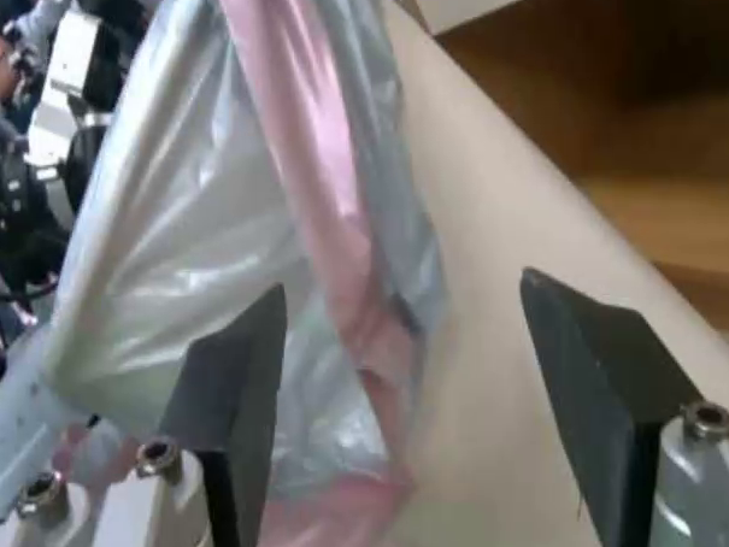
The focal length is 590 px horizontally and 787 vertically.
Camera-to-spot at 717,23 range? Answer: 681mm, roughly.
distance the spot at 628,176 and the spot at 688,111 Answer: Close to 82mm.
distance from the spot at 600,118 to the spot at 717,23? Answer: About 150mm, straight-line.
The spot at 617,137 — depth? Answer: Depth: 677mm.
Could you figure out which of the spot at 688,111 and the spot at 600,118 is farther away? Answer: The spot at 600,118.
